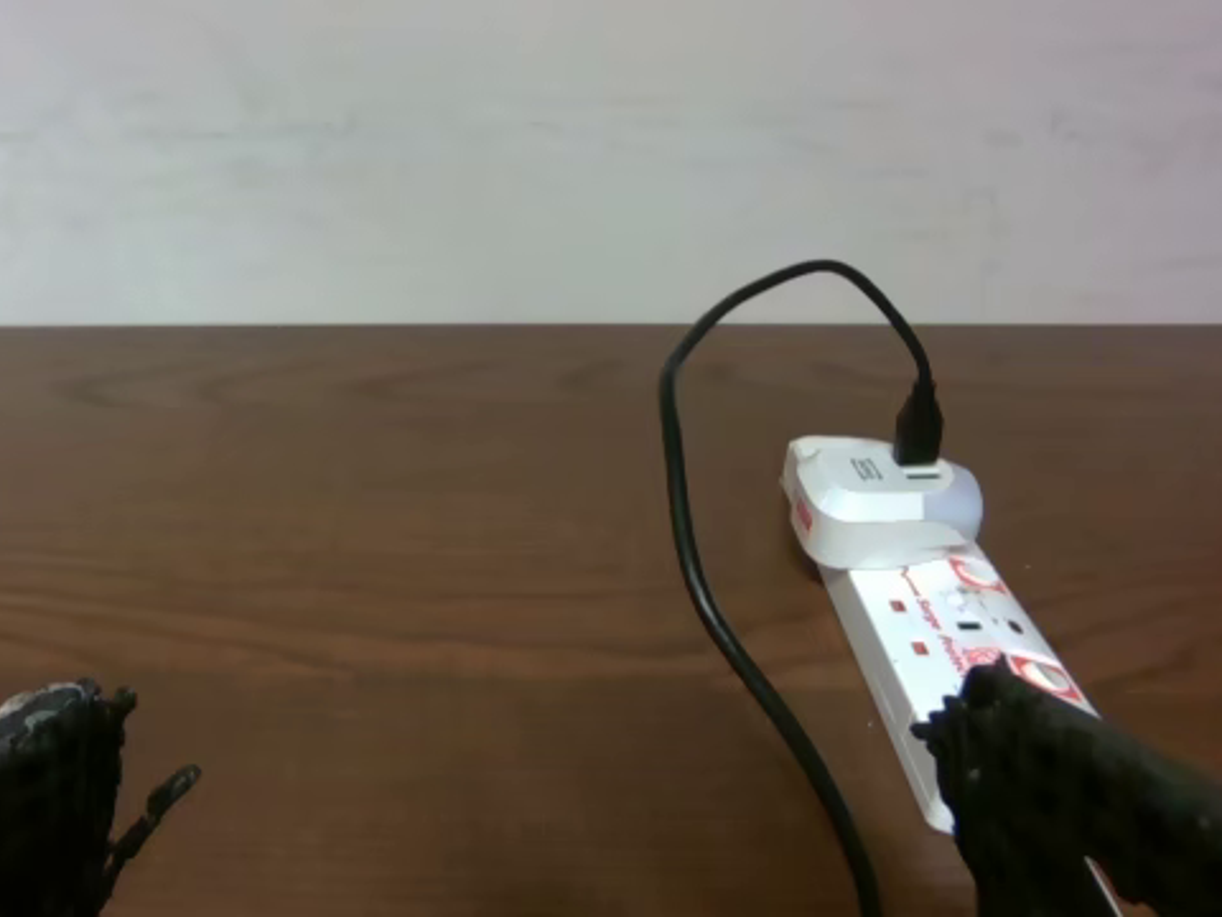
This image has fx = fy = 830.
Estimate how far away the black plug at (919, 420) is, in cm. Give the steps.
Actual span ~ 3.5 cm
Edges: (914, 466), (925, 380)
Apparent span = sqrt((925 - 914)**2 + (466 - 380)**2) = 87 px
Depth = focal length * actual span / apparent span = 830 * 3.5 / 87 = 33.4 cm
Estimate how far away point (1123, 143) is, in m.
0.54
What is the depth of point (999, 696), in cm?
8.5
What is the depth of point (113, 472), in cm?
46.5
